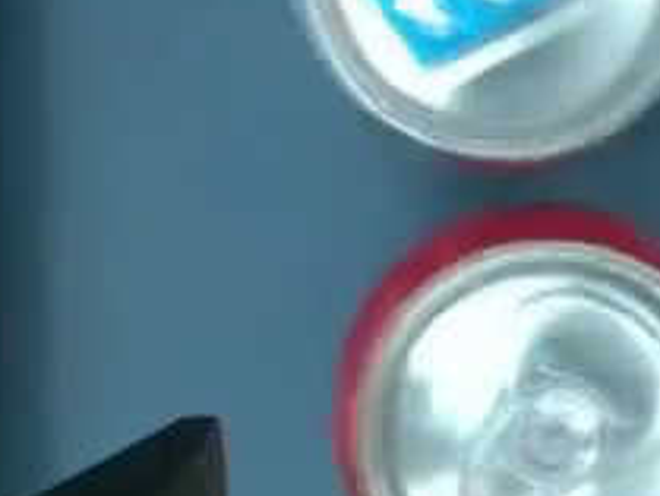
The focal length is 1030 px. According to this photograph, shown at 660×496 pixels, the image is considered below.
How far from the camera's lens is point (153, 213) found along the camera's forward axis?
262mm

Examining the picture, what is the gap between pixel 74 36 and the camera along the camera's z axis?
26.3 cm

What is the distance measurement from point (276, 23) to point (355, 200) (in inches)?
1.90

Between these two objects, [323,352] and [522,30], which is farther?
[323,352]

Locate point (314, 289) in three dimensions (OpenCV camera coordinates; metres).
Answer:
(-0.003, 0.010, 0.259)

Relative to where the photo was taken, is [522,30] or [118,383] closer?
[522,30]

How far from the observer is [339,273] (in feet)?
0.849

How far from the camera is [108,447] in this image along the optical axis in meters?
0.263

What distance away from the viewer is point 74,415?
0.864 ft

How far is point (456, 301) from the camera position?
0.141m

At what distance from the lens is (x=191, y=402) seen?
261 mm

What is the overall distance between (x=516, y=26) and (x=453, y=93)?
0.037ft

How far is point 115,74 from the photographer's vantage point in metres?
0.263

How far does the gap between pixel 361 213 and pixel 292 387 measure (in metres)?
0.047

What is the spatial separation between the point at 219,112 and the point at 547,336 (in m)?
0.142

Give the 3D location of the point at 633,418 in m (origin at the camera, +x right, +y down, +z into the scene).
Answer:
(0.042, 0.024, 0.138)

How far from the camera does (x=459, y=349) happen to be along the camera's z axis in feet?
0.464

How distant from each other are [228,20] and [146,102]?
0.095 ft

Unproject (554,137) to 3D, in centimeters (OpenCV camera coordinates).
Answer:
(2.8, -1.4, 12.6)

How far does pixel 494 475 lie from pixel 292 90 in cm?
14.2

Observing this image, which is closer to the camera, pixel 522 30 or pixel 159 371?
pixel 522 30
